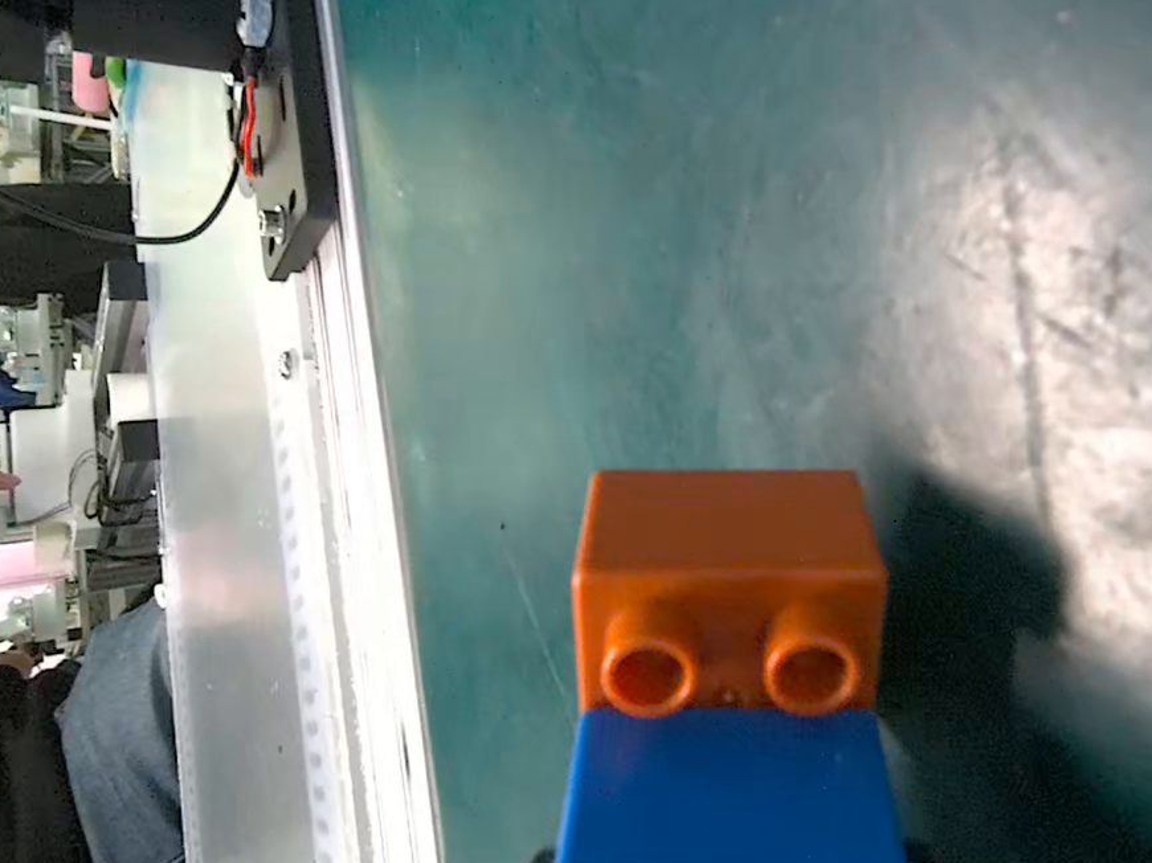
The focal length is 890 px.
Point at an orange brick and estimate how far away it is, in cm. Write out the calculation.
Location: (732, 579)
Opposite edges: (574, 593), (885, 593)
Span in the image = 885 − 574 = 311 px
Actual span ≈ 3.1 cm
Distance = focal length × actual span ÷ span in the image = 890 × 3.1 ÷ 311 = 8.9 cm
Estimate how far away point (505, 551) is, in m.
0.20
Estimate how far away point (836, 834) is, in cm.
8.1
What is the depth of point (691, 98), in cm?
13.6
